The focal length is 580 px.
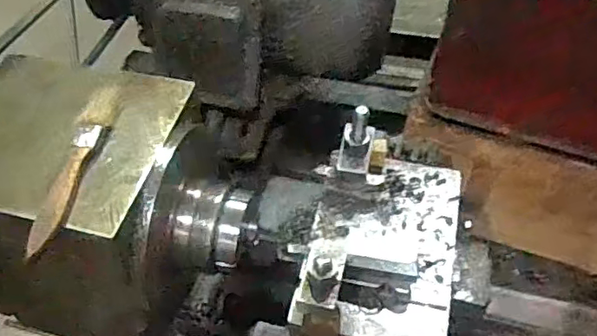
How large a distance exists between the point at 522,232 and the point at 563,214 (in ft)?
0.174

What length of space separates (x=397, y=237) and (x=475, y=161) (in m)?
0.189

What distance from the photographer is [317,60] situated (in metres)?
0.681

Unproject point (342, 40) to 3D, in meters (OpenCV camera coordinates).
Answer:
(0.046, -0.141, 0.664)

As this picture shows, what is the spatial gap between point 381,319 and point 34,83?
0.332m

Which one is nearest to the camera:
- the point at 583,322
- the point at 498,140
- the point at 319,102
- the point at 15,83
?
the point at 15,83

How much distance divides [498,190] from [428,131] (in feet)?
0.323

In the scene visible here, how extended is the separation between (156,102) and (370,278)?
0.208 metres

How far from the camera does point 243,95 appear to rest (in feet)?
2.149

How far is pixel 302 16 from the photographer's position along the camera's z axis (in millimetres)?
646

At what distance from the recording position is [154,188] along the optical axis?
389mm

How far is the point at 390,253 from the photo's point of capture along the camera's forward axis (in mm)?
469

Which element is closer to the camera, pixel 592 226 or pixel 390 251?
pixel 390 251

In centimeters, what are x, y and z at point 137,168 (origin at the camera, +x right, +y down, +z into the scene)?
(-11.2, 0.0, 39.3)

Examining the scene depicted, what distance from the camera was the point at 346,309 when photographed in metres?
0.431

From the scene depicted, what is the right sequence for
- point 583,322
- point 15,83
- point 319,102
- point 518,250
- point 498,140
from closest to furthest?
point 15,83 < point 583,322 < point 498,140 < point 518,250 < point 319,102

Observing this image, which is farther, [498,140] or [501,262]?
[501,262]

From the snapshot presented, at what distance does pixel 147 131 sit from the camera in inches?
16.37

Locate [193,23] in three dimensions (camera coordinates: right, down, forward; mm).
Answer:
(-112, -151, 608)

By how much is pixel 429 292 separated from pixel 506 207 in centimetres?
24.8

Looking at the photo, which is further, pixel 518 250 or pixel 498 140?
pixel 518 250

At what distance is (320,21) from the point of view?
2.134ft

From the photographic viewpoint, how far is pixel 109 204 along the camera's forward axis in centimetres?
37.1
